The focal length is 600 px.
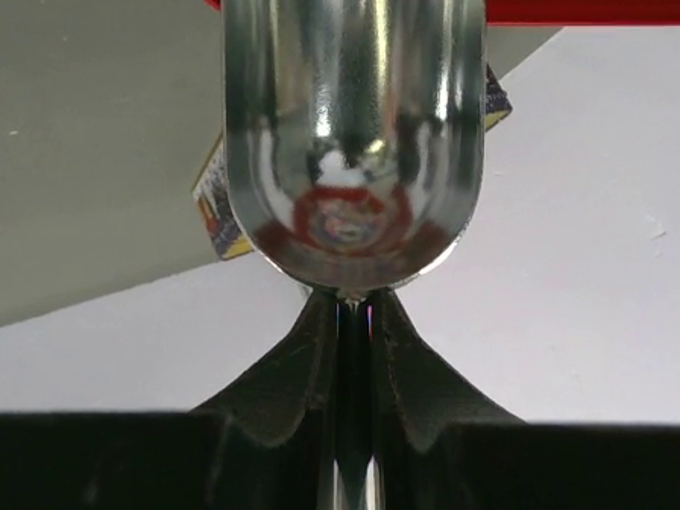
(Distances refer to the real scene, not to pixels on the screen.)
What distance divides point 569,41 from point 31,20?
15.00 inches

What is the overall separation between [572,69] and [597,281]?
174 mm

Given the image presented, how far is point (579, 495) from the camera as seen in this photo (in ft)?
0.102

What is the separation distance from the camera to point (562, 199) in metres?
0.488

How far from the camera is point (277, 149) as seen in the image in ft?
0.408

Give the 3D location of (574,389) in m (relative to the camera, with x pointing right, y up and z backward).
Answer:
(0.211, -0.120, -0.530)

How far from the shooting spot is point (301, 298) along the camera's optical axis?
0.773 metres

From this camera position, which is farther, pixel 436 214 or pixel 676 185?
pixel 676 185

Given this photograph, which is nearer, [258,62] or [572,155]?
[258,62]

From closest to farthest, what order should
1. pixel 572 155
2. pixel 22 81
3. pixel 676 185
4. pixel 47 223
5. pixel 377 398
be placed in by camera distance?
1. pixel 377 398
2. pixel 22 81
3. pixel 47 223
4. pixel 676 185
5. pixel 572 155

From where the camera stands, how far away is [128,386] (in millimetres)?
633

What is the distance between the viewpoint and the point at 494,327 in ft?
1.920

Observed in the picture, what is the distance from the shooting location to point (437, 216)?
5.08 inches

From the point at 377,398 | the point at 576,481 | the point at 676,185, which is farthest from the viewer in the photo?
the point at 676,185

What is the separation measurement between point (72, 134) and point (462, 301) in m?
0.420

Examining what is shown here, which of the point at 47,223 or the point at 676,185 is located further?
the point at 676,185

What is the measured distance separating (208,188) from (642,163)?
0.316 metres

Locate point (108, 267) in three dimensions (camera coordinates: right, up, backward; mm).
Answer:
(-199, -10, -525)

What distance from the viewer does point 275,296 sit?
0.755m

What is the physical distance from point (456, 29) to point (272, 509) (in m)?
0.100

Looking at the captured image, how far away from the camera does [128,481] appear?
3.3 cm

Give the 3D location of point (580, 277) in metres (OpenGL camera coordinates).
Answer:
(0.204, -0.019, -0.495)

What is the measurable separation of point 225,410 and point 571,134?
45.4 cm
